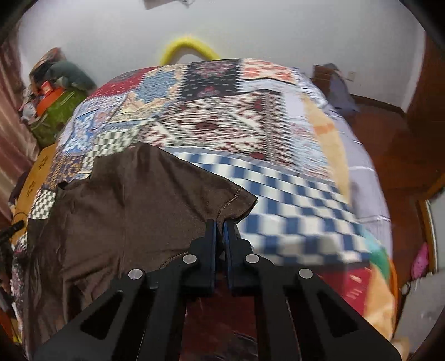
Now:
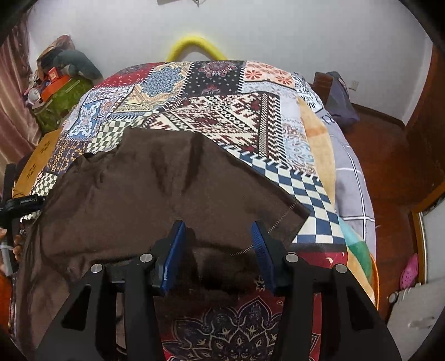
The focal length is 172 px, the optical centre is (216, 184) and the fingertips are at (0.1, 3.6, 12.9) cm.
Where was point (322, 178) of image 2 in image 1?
[338, 182]
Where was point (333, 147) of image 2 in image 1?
[344, 145]
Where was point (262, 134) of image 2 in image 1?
[269, 137]
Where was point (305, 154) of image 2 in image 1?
[317, 156]
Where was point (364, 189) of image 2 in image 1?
[378, 187]
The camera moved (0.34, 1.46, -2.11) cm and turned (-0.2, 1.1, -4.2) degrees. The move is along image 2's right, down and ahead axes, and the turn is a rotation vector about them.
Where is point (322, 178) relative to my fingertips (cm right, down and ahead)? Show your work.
In image 1: (338, 182)
Lens distortion: too large to triangulate
Depth by eye ≈ 21.8 cm
Right of the camera ≈ 15.5 cm
Down from the camera ≈ -0.9 cm
Offset = (right, down, depth) - fingertips = (15.5, -0.9, 21.8) - (0.1, 3.6, 12.9) = (15.4, -4.5, 8.9) cm
Would the fingertips close on that exact spot? no
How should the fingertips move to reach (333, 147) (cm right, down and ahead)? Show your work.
In image 1: (344, 145)
Lens distortion: too large to triangulate
Depth by eye ≈ 24.4 cm
Right of the camera ≈ 20.3 cm
Down from the camera ≈ -6.4 cm
Offset = (right, down, depth) - fingertips = (20.3, -6.4, 24.4) - (0.1, 3.6, 12.9) = (20.2, -10.0, 11.5) cm
Would the fingertips close on that exact spot? no
